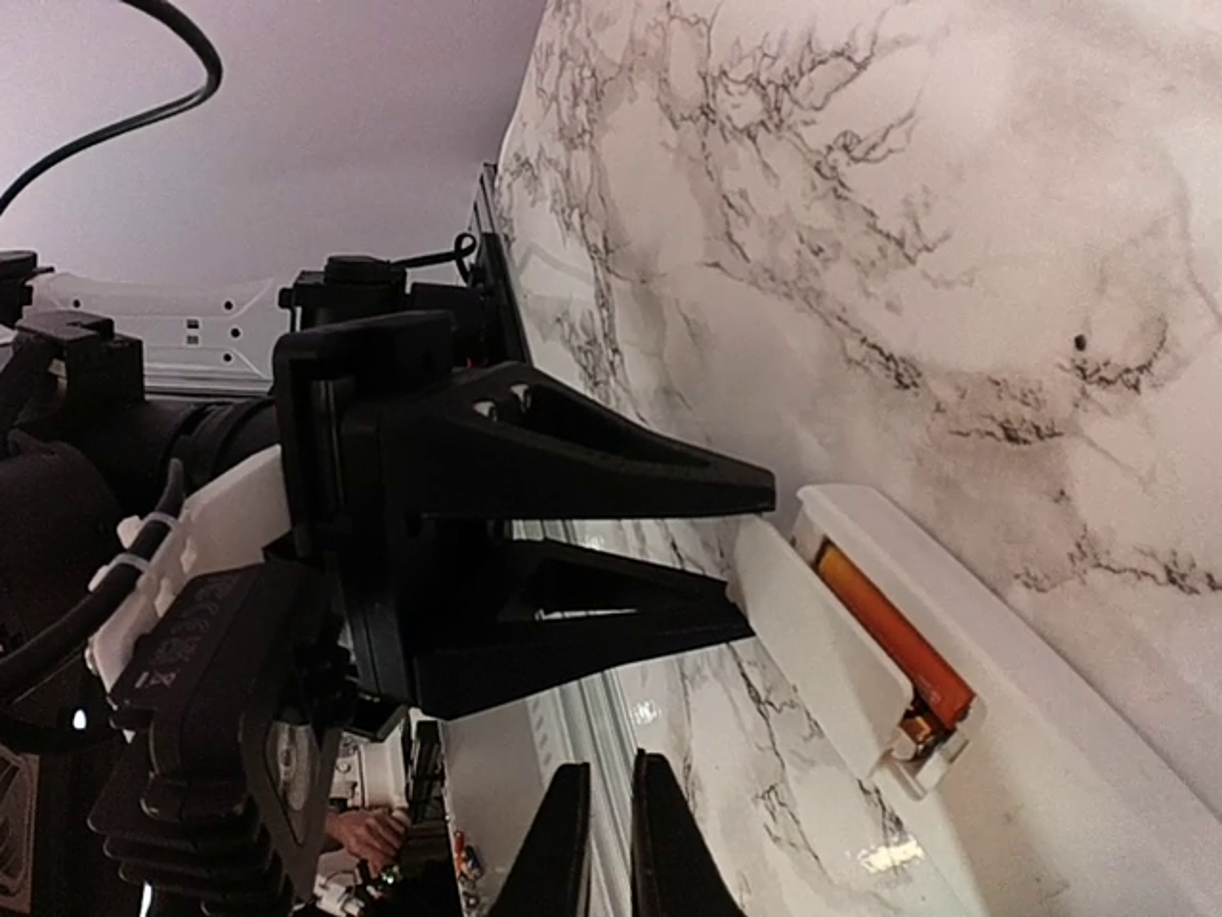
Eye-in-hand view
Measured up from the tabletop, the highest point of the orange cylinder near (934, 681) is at 21mm.
